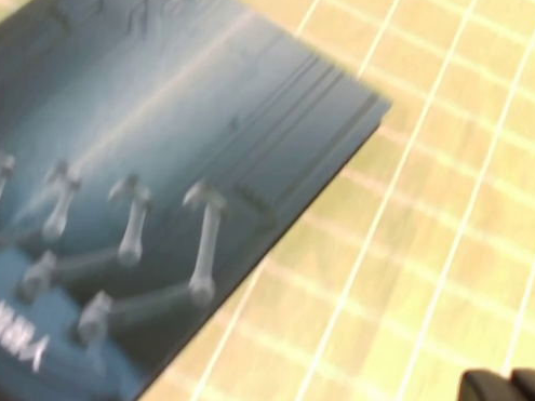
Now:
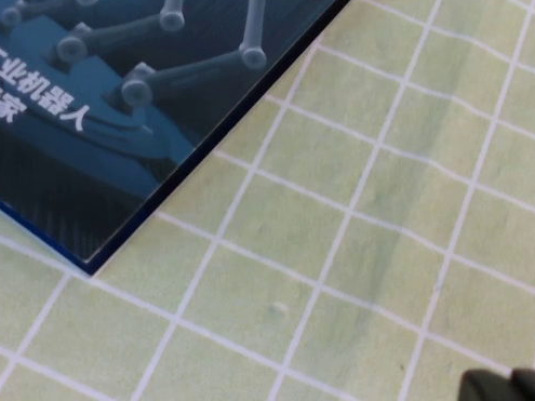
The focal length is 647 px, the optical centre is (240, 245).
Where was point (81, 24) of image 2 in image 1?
[47, 252]
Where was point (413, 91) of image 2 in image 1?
[347, 312]
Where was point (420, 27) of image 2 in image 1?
[359, 247]
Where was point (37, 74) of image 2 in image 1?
[2, 306]
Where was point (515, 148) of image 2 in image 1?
[435, 374]
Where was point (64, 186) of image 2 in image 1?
out of view
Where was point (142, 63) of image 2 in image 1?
[101, 292]
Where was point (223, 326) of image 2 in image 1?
out of view
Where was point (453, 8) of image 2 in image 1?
[390, 226]
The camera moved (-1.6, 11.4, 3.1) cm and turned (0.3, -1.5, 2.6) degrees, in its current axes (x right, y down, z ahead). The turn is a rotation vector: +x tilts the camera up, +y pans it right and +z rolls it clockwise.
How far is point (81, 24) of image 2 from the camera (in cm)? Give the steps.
Same point in image 1: (47, 252)
Lens distortion: small
Corrected for the turn = (47, 252) rotated by (-0.3, 1.5, -2.6) degrees = (66, 264)
Parallax in y = 264 - 24 = 240 px
Pixels from centre = 264 - 245 = 19 px
Depth = (focal length · move down - pixels from centre · move ahead) / parallax = (647 · 11.4 - 19 · 3.1) / 240 = (7375.8 - 58.9) / 240 = 7316.9 / 240 = 30.5 cm
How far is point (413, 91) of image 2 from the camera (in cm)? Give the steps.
Same point in image 1: (347, 312)
Lens distortion: small
Corrected for the turn = (347, 312) rotated by (-0.3, 1.5, -2.6) degrees = (368, 310)
Parallax in y = 310 - 91 = 219 px
Pixels from centre = 310 - 245 = 65 px
Depth = (focal length · move down - pixels from centre · move ahead) / parallax = (647 · 11.4 - 65 · 3.1) / 219 = (7375.8 - 201.5) / 219 = 7174.3 / 219 = 32.8 cm
